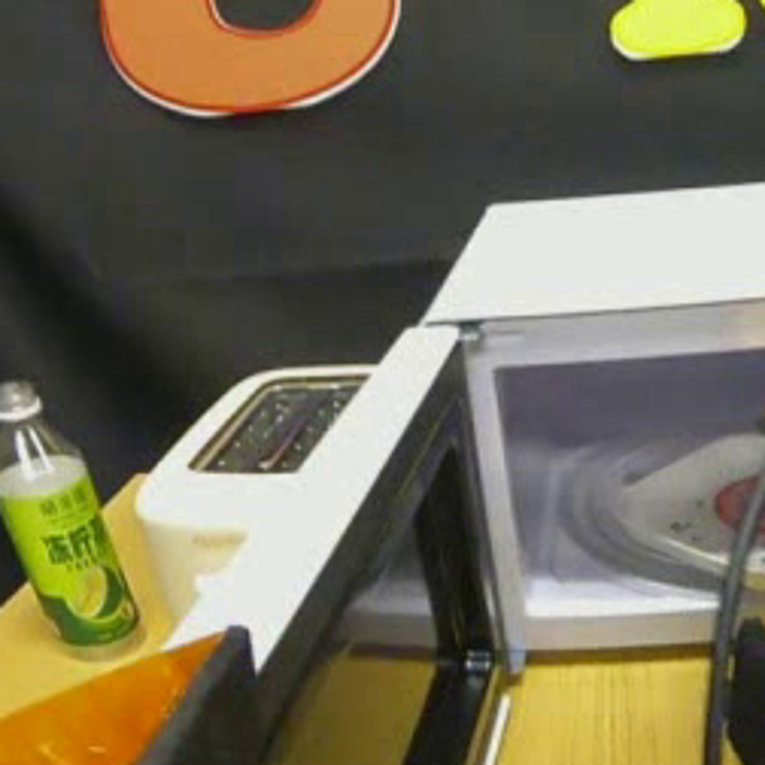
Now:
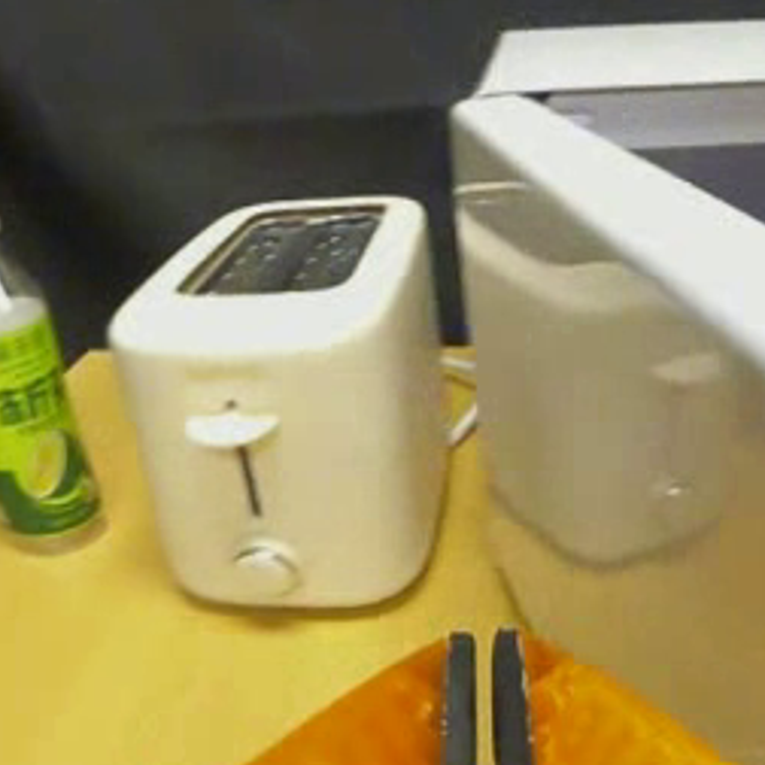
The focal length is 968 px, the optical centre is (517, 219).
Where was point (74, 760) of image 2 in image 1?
out of view
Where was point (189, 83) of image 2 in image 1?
[218, 236]
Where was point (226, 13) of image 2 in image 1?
[248, 172]
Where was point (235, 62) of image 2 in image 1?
[258, 216]
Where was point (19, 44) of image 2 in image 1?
[63, 199]
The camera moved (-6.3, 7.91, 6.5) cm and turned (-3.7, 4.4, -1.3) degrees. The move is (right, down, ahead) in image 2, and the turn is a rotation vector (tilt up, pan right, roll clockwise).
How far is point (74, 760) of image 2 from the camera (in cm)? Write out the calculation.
Same point in image 1: out of view, so can't triangulate
Depth by eye ≈ 29.8 cm
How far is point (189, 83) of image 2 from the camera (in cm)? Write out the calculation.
Same point in image 1: (218, 236)
Lens distortion: too large to triangulate
Depth by eye ≈ 72.1 cm
